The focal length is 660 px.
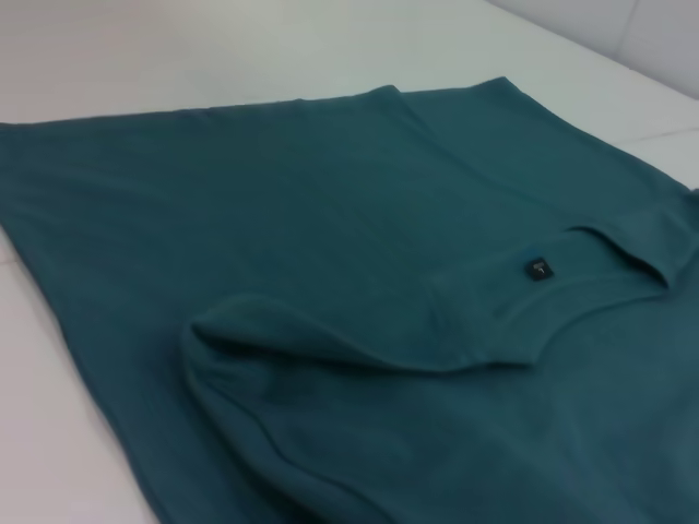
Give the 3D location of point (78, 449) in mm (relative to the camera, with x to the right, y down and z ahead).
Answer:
(-100, 70, 255)

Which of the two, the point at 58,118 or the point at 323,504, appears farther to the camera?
the point at 58,118

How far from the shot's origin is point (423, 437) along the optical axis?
0.946 feet

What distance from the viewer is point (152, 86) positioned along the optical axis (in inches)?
21.57

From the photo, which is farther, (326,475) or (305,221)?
(305,221)

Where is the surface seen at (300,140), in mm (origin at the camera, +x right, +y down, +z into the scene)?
(-32, -98, 515)

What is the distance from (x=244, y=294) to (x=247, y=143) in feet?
0.593

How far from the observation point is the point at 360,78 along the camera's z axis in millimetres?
665

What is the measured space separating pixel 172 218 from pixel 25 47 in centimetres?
28.1

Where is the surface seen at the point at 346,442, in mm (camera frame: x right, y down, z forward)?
(2, 73, 277)

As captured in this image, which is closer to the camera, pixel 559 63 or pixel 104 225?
pixel 104 225

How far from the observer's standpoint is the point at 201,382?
28.8 centimetres

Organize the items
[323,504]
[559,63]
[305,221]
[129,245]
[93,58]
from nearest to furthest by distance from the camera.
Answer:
[323,504] → [129,245] → [305,221] → [93,58] → [559,63]

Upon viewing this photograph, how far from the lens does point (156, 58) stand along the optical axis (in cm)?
59.9

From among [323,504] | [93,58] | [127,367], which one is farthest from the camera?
[93,58]

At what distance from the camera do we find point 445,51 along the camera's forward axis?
2.615 feet

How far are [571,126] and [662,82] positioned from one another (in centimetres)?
32.6

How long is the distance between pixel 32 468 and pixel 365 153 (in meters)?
0.344

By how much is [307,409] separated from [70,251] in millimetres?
156

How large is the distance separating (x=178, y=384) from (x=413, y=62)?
55.1 centimetres

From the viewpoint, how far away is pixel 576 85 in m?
0.794

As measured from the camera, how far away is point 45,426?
10.31 inches

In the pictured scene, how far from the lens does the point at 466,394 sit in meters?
0.316
